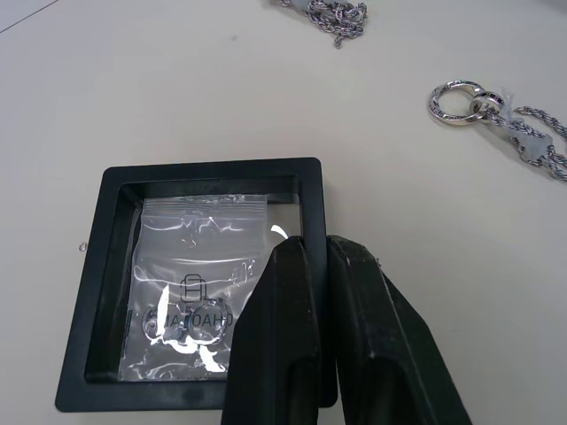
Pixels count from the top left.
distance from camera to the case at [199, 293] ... 9.4 cm
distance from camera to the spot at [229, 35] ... 16.5 cm
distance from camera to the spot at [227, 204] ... 10.6 cm
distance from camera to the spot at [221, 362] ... 8.6 cm
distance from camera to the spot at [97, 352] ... 8.7 cm
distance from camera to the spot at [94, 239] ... 9.7 cm
